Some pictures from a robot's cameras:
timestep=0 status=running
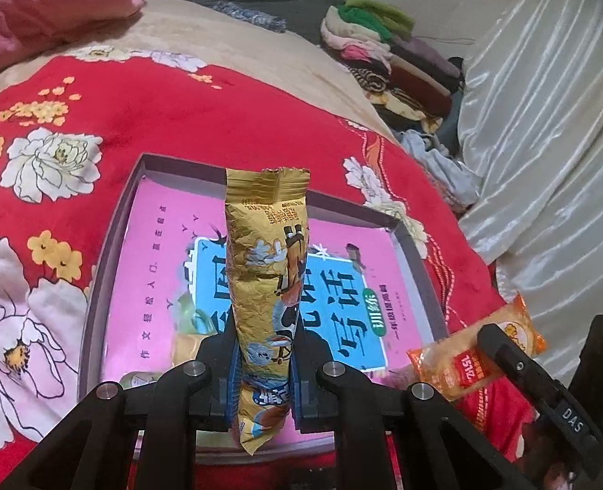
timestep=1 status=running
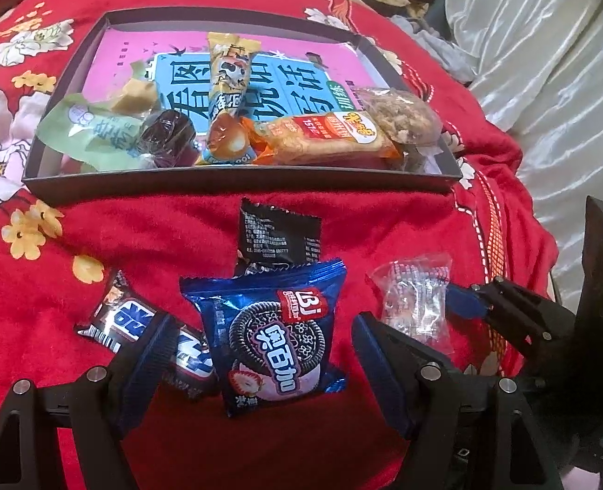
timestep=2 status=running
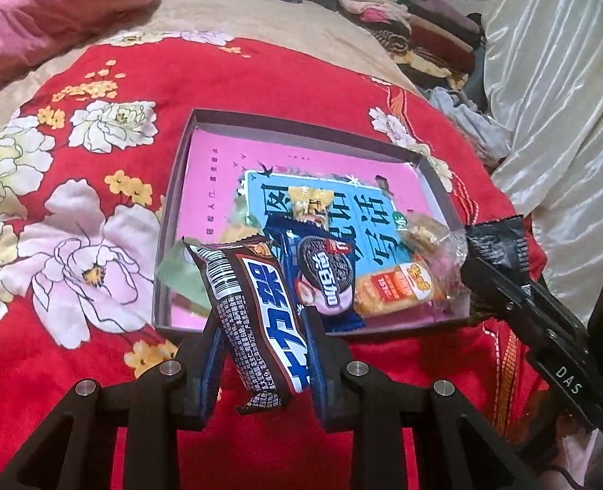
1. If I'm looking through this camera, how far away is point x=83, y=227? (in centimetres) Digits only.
18.9
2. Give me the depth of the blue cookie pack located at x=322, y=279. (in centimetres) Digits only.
17.7
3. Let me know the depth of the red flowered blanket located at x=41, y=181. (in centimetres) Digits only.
16.8
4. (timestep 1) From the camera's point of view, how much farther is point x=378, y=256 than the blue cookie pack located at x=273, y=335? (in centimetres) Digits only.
7.7
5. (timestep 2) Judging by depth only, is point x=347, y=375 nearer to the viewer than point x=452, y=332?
Yes
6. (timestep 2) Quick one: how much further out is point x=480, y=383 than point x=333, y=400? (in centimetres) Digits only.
15.8
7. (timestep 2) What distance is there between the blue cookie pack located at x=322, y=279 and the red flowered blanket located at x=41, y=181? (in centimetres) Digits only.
24.8
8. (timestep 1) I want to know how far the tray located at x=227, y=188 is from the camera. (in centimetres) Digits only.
14.3
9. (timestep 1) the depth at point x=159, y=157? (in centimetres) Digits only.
13.5
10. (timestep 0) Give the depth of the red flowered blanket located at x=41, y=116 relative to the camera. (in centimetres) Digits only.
19.2
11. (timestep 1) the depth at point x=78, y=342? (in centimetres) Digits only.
10.0
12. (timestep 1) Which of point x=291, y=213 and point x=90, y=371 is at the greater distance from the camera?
point x=291, y=213
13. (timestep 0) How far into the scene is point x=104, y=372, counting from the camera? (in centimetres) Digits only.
12.9
